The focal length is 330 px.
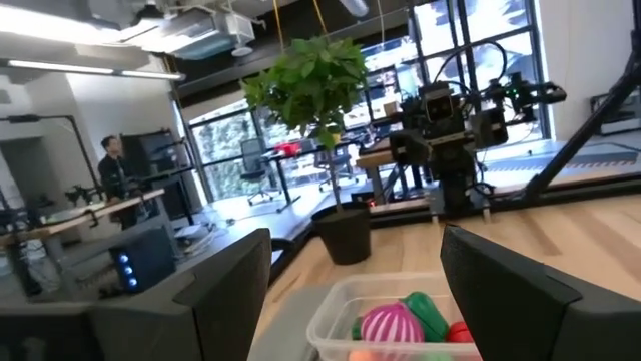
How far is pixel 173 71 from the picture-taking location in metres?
4.930

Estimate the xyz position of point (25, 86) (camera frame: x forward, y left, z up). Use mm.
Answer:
(3375, 3128, 1024)

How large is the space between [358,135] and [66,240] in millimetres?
3202

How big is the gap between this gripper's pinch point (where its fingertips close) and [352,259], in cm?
54.0

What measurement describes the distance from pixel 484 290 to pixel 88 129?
461.9cm

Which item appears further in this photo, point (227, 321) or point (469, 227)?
point (469, 227)

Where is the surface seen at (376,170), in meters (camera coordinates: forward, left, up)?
(2.177, -0.351, 0.090)

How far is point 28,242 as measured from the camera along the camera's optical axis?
113.44 inches

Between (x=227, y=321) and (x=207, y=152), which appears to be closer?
(x=227, y=321)

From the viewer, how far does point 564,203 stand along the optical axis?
2.147 ft

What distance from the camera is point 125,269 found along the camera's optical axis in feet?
10.088

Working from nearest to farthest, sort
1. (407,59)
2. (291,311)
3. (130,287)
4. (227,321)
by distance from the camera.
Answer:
1. (227,321)
2. (291,311)
3. (130,287)
4. (407,59)

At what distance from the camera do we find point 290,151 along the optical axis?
171.97 inches

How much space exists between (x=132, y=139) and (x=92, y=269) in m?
1.605

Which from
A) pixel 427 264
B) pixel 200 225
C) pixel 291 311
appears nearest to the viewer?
pixel 291 311

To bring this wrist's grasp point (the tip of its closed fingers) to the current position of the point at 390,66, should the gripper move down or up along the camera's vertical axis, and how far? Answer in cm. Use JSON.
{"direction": "up", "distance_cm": 154.5}

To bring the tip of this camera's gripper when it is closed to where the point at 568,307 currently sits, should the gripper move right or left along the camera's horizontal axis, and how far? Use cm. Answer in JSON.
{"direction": "right", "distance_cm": 3.3}

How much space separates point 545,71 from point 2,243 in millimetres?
5396

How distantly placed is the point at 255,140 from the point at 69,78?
88.61 inches

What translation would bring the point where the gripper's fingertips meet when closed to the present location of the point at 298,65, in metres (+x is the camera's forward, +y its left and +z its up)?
(0.423, 0.050, 0.214)

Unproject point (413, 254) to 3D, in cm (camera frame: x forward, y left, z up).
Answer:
(61.2, -16.9, -13.1)

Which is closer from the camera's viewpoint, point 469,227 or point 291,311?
point 291,311

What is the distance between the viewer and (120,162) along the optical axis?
3.765m

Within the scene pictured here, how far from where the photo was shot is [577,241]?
1.659ft

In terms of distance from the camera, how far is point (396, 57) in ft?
13.821

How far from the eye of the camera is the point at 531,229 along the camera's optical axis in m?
0.586

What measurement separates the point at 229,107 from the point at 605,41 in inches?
182.13
